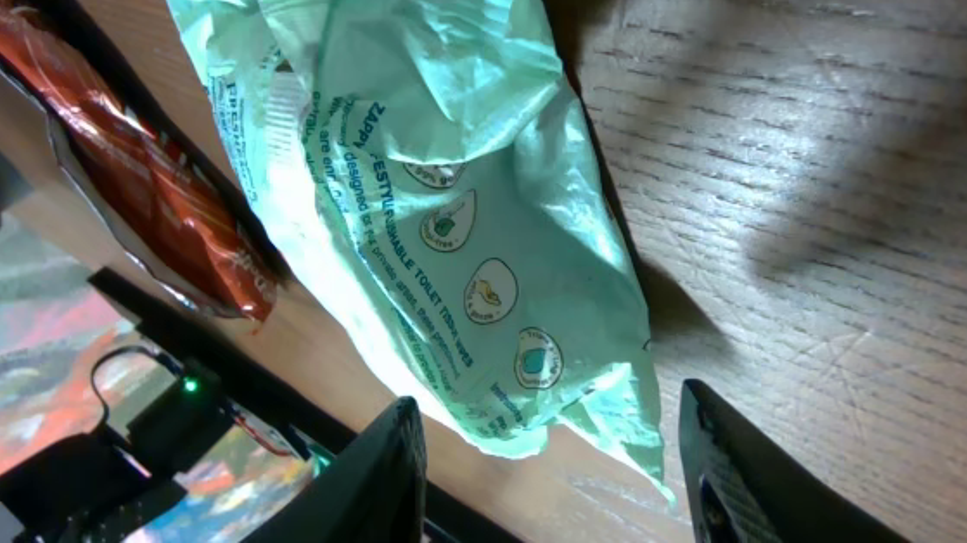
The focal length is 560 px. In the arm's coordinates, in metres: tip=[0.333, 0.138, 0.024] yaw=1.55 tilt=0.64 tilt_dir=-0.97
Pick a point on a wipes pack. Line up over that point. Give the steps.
Wipes pack: pixel (398, 116)
Going straight down, the gripper lands at: (570, 378)
Gap right in the picture ≈ -0.029 m
Gap up in the picture ≈ 0.047 m
Picture right, in the arm's axes = (cos(yaw), sin(yaw)) = (cos(1.55), sin(1.55)) = (0.021, 1.000)
Picture up, in the arm's axes = (-sin(yaw), cos(yaw)) = (-1.000, 0.021)
Move = gap right * picture right + gap up * picture up = -0.029 * (0.021, 1.000) + 0.047 * (-1.000, 0.021) = (-0.048, -0.028) m
Target = tip + move = (0.333, 0.138) + (-0.048, -0.028) = (0.285, 0.110) m
Distance to move = sqrt((-0.048)^2 + (-0.028)^2) = 0.056 m
Lined up before moving (within 0.02 m)? 0.056 >= 0.02, so no
